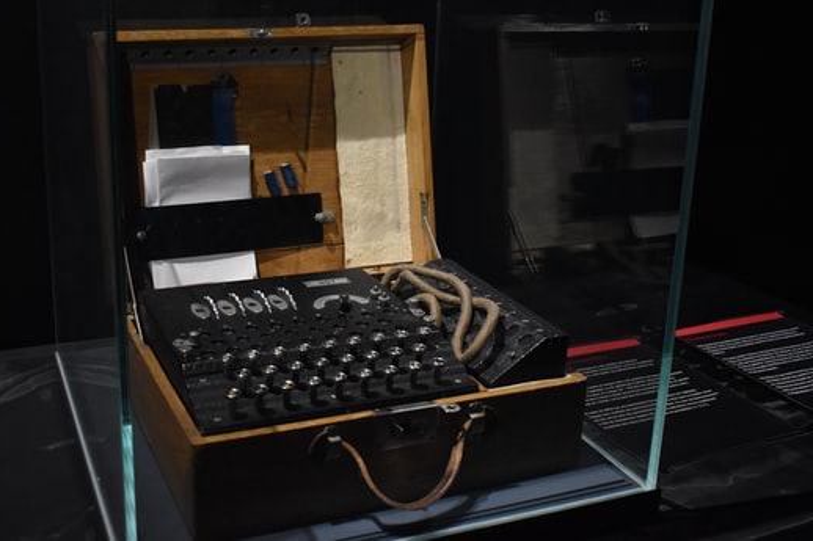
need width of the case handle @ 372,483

0.14 m

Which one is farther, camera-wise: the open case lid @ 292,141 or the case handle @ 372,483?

The open case lid

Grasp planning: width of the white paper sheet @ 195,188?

0.15 m

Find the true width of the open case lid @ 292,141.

0.35 m

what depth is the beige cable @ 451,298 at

1.52 m

